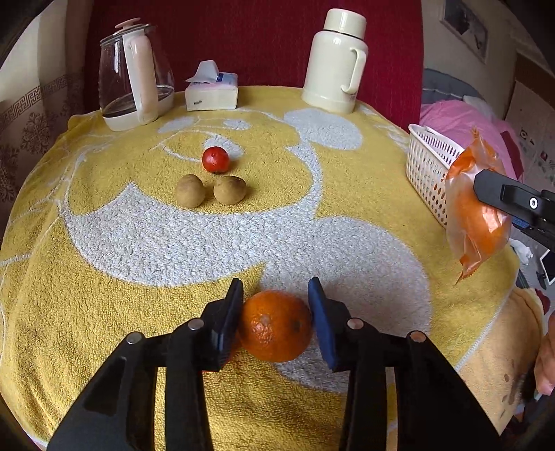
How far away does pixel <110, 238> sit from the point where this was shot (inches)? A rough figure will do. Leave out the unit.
6
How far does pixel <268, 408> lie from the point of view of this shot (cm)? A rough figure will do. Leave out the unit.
9
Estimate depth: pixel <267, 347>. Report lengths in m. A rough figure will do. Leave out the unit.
0.09
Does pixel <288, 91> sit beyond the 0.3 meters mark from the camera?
Yep
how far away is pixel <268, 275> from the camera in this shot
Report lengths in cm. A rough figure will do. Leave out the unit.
15
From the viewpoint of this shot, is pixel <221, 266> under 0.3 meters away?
Yep
